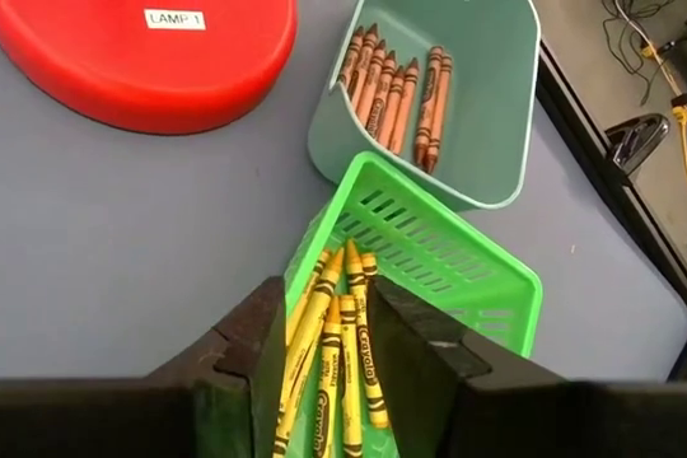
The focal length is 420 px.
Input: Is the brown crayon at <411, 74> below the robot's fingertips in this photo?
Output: no
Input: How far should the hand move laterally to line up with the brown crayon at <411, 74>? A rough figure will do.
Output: right 7 cm
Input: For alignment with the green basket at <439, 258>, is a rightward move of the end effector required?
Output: yes
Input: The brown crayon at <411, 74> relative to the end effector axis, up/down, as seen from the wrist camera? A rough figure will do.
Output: up 6 cm
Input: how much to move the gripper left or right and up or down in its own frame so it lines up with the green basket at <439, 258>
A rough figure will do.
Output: right 6 cm, then down 3 cm
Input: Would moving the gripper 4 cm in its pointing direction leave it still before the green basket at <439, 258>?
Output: yes
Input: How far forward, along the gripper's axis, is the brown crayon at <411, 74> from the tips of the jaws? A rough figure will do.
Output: 18 cm
